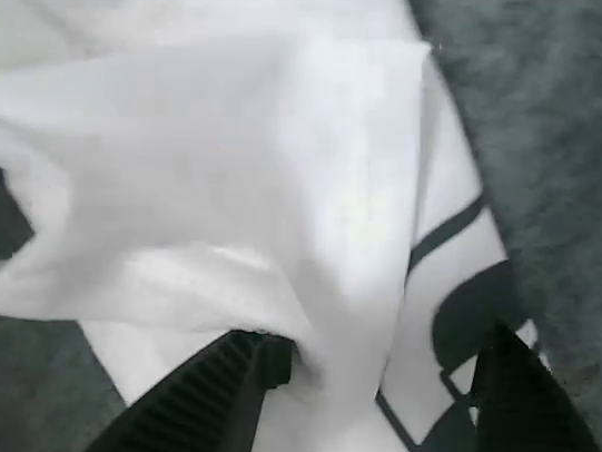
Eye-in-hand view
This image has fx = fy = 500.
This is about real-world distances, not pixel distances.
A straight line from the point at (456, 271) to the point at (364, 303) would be 1.0 inches long.
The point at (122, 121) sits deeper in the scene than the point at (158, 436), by 1.5 inches.
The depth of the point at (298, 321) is 4.9 inches.
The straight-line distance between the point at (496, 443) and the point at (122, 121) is 4.1 inches.
